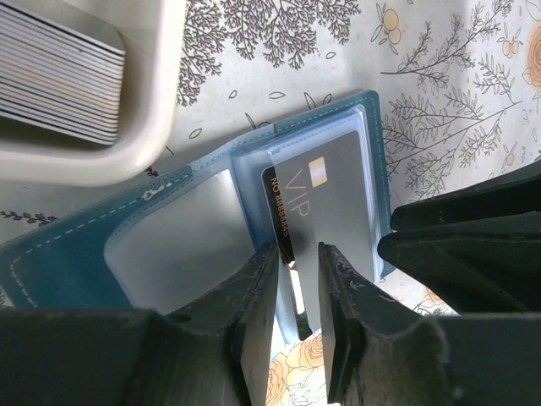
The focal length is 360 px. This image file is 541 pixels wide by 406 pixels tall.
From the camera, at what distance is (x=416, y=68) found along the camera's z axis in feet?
0.612

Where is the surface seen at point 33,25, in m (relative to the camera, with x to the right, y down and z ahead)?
(-0.042, -0.032, 0.069)

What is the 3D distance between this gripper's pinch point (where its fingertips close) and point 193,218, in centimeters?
4.5

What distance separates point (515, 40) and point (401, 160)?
0.406ft

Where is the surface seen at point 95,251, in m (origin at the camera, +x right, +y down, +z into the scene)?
(-0.058, 0.016, 0.126)

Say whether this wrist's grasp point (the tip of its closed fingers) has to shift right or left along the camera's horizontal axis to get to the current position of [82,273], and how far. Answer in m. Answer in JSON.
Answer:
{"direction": "left", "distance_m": 0.074}

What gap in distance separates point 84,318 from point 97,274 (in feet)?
0.335

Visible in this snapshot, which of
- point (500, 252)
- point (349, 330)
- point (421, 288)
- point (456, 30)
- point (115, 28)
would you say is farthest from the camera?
point (421, 288)

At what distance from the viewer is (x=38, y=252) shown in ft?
0.398

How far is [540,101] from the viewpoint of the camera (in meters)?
0.252

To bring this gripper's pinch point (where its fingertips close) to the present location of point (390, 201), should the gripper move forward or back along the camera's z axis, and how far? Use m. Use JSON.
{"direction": "forward", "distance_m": 0.049}

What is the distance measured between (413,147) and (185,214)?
0.437ft

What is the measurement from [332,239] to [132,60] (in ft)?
0.374

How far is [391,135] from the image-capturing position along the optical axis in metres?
0.188

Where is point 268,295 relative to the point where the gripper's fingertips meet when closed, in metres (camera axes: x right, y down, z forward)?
(-0.013, 0.006, -0.043)

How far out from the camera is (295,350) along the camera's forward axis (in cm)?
18.7

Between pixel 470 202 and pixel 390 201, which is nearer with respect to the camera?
pixel 470 202

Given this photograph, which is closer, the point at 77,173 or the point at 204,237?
the point at 77,173

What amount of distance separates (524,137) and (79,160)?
29.1cm

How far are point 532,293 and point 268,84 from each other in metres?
0.137

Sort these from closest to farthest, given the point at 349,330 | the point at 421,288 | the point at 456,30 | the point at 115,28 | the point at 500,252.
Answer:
1. the point at 349,330
2. the point at 115,28
3. the point at 500,252
4. the point at 456,30
5. the point at 421,288

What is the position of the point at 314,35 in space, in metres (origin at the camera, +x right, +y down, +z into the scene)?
(0.019, -0.072, 0.155)

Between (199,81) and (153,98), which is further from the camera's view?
(199,81)

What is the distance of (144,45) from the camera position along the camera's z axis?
0.078 meters

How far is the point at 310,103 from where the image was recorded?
16.1 cm

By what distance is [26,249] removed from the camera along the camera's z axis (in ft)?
0.395

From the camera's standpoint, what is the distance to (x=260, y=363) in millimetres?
89
